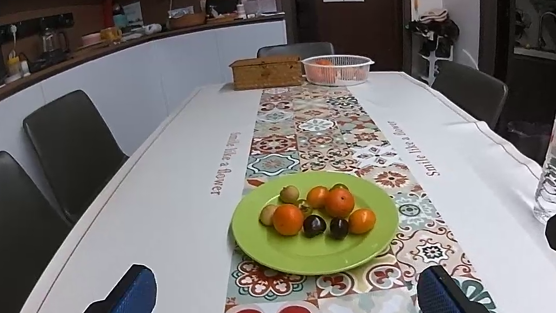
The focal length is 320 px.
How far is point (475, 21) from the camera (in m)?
1.635
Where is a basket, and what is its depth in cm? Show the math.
Pixel: (326, 71)
Opposite edges: (304, 70), (369, 70)
Size in pixels = 369 - 304 = 65 px
Actual size ~ 23.5 cm
Distance = focal length * actual size / size in pixels = 320 * 23.5 / 65 = 115.7 cm
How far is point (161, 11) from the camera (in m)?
2.015
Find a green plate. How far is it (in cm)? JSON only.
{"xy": [297, 254], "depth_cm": 37.6}
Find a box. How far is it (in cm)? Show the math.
Pixel: (277, 71)
Opposite edges: (233, 75), (301, 69)
Size in pixels = sqrt((301 - 233)**2 + (75 - 69)**2) = 68 px
Actual size ~ 24.7 cm
Distance = focal length * actual size / size in pixels = 320 * 24.7 / 68 = 116.2 cm
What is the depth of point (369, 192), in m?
0.453
